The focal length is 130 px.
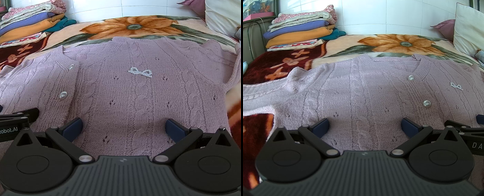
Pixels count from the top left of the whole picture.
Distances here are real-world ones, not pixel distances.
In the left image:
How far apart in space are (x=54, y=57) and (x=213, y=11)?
0.766 metres

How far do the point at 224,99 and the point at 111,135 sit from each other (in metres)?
0.167

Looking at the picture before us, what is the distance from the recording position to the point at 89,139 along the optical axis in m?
0.131

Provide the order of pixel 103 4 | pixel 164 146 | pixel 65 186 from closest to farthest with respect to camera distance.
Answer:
pixel 65 186 < pixel 164 146 < pixel 103 4

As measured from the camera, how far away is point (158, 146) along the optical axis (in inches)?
4.83

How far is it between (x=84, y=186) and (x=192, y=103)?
16.2cm

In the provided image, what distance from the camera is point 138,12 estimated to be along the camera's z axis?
76.4 cm

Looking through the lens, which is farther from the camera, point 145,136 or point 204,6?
point 204,6

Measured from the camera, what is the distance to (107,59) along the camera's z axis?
234 millimetres

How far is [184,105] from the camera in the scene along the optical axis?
15.4 cm

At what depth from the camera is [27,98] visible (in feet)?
0.585

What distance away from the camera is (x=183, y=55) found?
8.28 inches

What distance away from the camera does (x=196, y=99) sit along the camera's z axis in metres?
0.157

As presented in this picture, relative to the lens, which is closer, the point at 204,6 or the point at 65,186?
the point at 65,186

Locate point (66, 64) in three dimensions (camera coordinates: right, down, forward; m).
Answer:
(-0.111, -0.068, 0.240)

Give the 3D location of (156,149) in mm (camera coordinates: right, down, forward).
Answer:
(36, 53, 121)

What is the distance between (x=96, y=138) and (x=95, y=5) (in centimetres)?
89.4

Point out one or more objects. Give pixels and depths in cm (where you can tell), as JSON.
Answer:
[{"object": "small beaded bow", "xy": [137, 72], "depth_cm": 20.3}, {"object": "white pillow", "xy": [232, 5]}]
